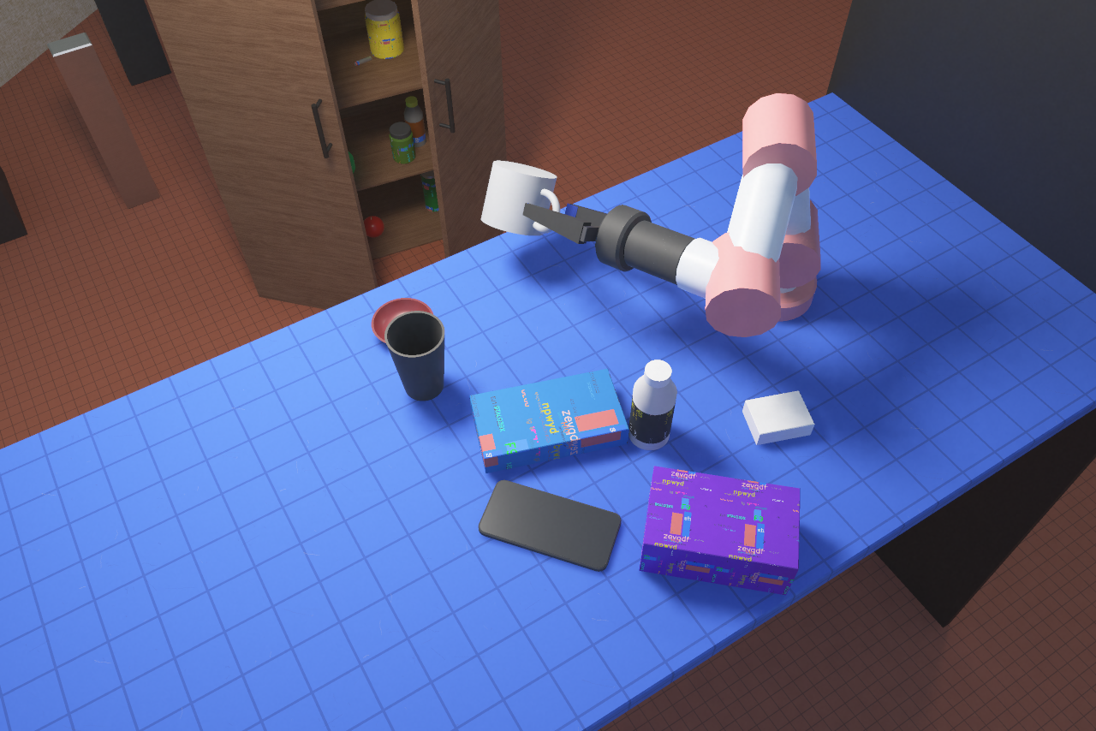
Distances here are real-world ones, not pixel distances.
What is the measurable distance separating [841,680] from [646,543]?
1.115m

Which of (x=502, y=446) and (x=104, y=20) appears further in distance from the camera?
(x=104, y=20)

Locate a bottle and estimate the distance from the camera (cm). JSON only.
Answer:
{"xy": [652, 407], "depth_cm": 105.2}

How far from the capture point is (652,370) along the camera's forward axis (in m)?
1.037

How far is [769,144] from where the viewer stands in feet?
3.373

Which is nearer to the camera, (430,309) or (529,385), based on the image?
(529,385)

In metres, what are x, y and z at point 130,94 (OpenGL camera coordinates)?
(-1.376, 0.893, -3.052)

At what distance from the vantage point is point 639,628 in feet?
3.238

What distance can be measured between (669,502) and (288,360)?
53.6 cm

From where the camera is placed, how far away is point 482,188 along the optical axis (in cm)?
239.2

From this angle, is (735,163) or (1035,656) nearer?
(735,163)

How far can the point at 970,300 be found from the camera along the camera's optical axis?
4.159 feet

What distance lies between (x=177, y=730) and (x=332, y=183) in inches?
55.21

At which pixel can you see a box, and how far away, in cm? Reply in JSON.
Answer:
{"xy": [548, 420], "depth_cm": 110.8}

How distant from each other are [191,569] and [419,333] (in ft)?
1.235

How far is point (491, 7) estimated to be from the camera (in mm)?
2101

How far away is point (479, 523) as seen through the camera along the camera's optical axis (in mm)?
1056

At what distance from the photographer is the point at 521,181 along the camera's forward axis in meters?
1.182

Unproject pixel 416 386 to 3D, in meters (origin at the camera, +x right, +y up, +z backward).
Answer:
(-0.161, -0.026, -1.138)
